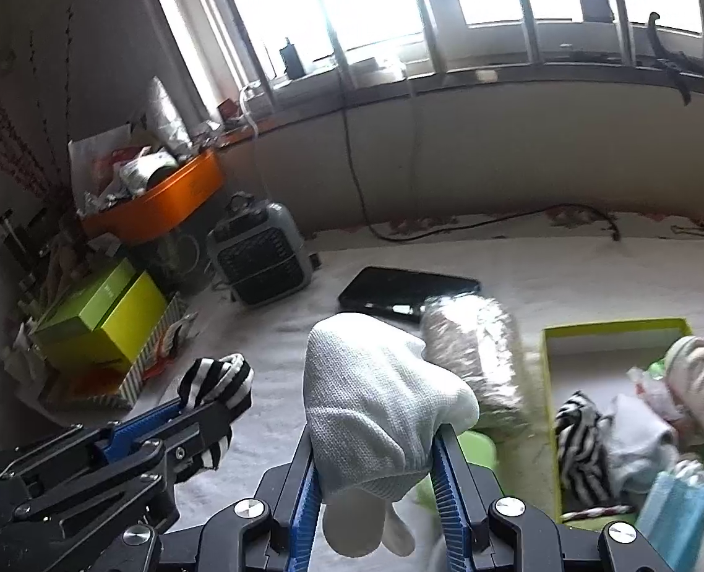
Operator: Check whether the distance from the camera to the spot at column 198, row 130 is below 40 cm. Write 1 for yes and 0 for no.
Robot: 0
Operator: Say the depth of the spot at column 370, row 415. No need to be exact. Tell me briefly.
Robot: 10 cm from the camera.
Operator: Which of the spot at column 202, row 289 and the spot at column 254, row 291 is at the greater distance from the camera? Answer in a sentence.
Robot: It's the spot at column 202, row 289.
